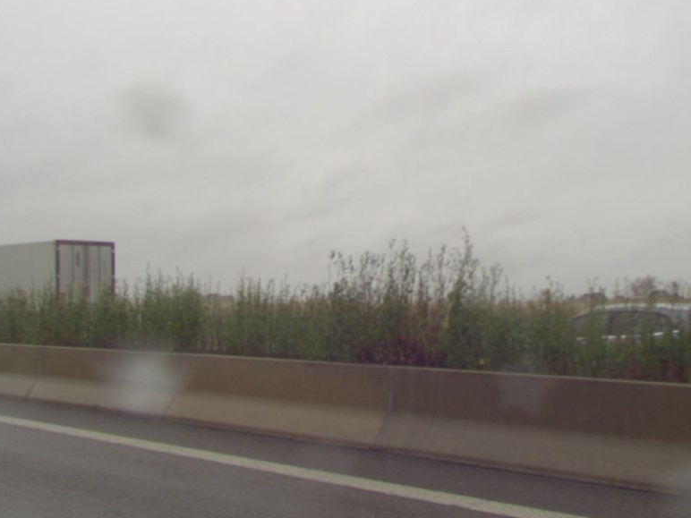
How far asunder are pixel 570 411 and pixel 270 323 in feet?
16.6

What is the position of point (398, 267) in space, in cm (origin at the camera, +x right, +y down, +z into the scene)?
(62, 10, 1021)

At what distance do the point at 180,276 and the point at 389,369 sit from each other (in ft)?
15.8

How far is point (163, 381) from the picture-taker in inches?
445

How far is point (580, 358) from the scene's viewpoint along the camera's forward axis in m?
8.37

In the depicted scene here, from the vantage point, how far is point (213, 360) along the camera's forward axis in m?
10.6

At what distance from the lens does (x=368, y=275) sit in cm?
1002

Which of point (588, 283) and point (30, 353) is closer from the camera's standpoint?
point (588, 283)

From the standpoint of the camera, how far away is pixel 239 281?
1241cm

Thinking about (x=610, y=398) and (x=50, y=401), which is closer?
(x=610, y=398)

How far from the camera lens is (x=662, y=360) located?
7710 mm

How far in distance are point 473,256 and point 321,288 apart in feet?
8.10

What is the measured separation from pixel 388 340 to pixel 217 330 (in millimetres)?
3966

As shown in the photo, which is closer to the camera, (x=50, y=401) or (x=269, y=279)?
(x=269, y=279)

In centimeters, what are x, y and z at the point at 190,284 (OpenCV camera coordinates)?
(-214, 35, 1258)

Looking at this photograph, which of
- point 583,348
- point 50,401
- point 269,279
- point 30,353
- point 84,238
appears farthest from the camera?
point 84,238

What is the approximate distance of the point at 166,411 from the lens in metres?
10.9

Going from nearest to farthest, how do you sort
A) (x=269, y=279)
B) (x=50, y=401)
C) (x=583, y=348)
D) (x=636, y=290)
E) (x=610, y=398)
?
(x=610, y=398), (x=636, y=290), (x=583, y=348), (x=269, y=279), (x=50, y=401)

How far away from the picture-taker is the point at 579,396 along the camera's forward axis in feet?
23.5

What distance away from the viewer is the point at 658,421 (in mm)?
6649

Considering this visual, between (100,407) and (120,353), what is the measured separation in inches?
60.1

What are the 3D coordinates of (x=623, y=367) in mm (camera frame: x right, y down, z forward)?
(2517, 951, 7905)

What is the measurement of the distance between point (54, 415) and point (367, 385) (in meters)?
5.23
